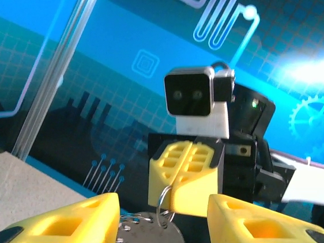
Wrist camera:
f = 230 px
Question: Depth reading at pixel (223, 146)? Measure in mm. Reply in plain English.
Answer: Depth: 179 mm.

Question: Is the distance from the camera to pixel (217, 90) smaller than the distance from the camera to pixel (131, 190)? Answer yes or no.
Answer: Yes

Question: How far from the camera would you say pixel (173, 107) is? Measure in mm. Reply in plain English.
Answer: Its depth is about 212 mm.

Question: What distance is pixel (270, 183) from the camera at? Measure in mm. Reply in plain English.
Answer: The camera is 268 mm from pixel (270, 183).

